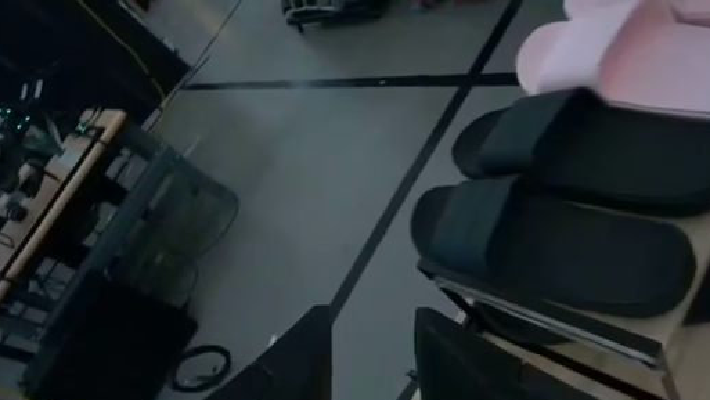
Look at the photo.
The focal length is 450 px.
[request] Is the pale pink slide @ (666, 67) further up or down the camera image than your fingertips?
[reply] Up.
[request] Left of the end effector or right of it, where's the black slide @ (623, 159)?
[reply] Right.
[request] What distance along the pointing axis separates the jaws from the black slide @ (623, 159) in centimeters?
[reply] Approx. 26.8 cm.
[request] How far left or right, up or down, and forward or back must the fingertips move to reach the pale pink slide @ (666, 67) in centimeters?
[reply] 27.3 cm to the right, then 7.6 cm up, then 31.3 cm forward.
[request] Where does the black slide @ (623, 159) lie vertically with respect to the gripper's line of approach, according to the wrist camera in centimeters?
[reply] 0.4 cm up.
